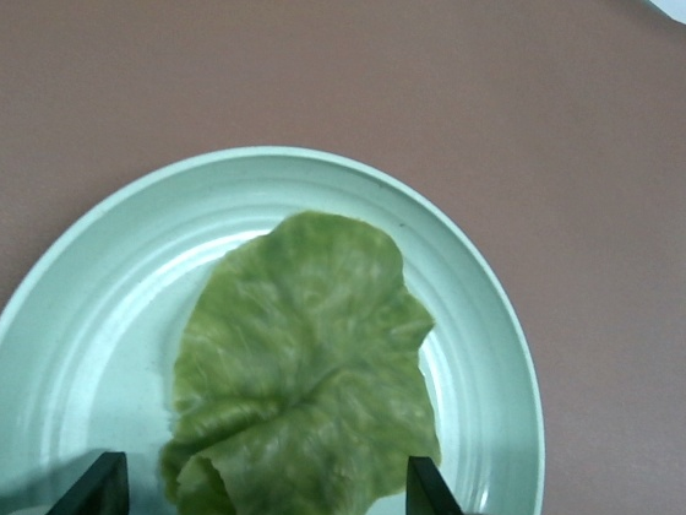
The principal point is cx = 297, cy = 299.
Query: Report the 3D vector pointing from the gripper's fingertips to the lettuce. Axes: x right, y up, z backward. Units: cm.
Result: (1.1, 3.4, 0.1)
